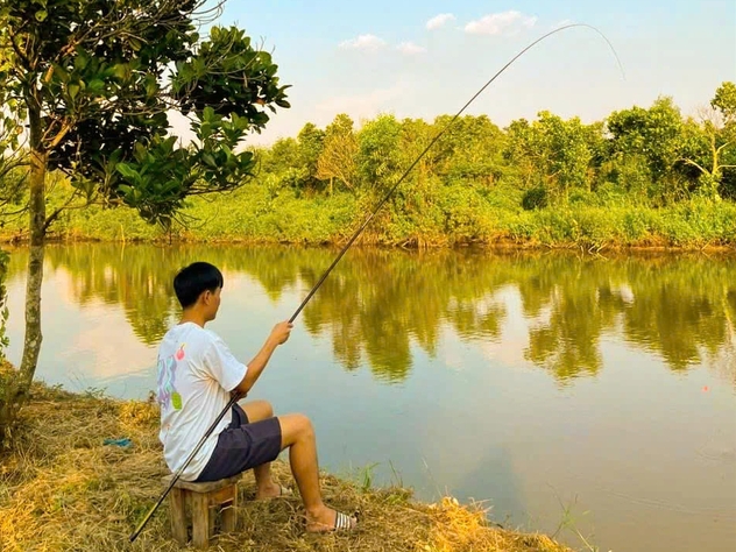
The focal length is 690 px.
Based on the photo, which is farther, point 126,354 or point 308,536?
point 126,354

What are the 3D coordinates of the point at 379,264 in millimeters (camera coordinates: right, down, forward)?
(278, -279, 17344)

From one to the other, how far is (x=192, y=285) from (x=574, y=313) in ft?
27.0

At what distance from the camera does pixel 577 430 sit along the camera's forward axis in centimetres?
498

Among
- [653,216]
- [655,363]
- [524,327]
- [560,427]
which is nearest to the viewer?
[560,427]

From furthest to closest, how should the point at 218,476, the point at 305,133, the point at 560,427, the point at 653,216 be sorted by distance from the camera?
the point at 305,133
the point at 653,216
the point at 560,427
the point at 218,476

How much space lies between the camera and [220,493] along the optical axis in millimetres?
2343

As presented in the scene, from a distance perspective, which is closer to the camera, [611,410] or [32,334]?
[32,334]

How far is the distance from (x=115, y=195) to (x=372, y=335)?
5.41m

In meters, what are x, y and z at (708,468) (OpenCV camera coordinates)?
(2.11, 1.19, 4.28)

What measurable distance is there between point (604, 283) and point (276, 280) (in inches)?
261

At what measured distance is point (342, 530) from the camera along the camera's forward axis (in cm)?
254

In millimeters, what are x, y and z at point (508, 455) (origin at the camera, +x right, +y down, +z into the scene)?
(926, 1188, 4556)

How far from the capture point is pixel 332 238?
23.3 m

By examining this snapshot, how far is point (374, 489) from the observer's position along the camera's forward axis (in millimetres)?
3369

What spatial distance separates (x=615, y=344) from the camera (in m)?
7.71

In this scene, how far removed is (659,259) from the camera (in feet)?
54.3

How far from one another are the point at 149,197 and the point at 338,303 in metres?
8.57

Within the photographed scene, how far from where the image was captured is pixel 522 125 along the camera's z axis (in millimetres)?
25478

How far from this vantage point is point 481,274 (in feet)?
48.3

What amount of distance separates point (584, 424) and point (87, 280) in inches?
492

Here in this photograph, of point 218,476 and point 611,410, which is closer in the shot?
point 218,476

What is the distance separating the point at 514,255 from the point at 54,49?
16017mm
